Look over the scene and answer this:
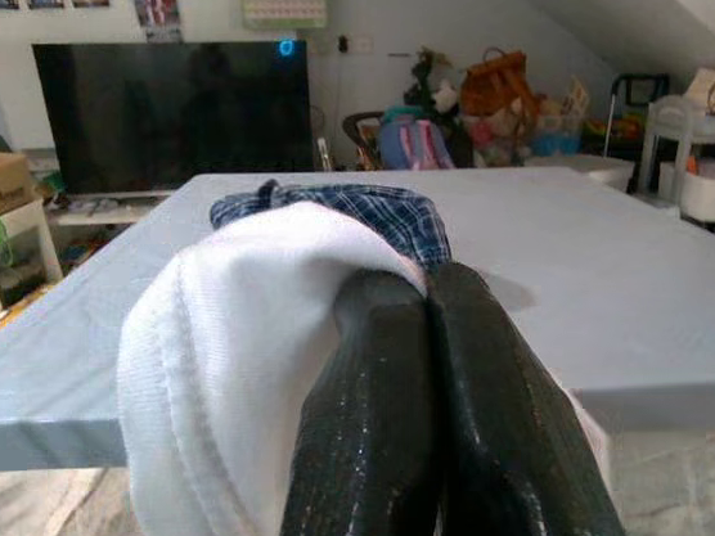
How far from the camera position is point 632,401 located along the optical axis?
14.01 inches

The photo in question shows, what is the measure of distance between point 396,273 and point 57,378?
1.282 feet

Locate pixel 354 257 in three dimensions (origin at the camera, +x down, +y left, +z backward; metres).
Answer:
(-0.002, 0.001, -0.087)

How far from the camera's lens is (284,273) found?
0.284 ft

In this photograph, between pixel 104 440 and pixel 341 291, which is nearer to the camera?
pixel 341 291

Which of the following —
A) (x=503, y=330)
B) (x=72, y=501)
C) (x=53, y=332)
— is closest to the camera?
(x=503, y=330)

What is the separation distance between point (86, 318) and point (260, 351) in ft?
1.52

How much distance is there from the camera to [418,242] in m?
0.46

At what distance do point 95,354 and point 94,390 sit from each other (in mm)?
56

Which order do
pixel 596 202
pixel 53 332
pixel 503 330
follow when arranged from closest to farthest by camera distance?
pixel 503 330
pixel 53 332
pixel 596 202

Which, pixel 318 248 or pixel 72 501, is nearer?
pixel 318 248

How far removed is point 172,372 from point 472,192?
0.83 meters

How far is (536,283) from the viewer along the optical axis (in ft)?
1.67

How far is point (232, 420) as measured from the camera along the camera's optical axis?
8.2 cm

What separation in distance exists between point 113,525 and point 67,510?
129 mm

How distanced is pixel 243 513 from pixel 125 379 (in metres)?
0.03

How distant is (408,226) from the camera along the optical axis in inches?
18.76

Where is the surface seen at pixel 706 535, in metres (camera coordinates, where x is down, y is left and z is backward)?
(0.565, -0.738, -1.078)

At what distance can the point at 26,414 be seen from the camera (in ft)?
1.17

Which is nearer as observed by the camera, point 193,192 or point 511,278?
point 511,278

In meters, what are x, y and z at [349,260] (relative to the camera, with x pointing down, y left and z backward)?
(-0.001, 0.001, -0.087)

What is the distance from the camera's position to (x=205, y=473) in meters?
0.08

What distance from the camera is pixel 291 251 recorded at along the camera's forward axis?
8.7 centimetres
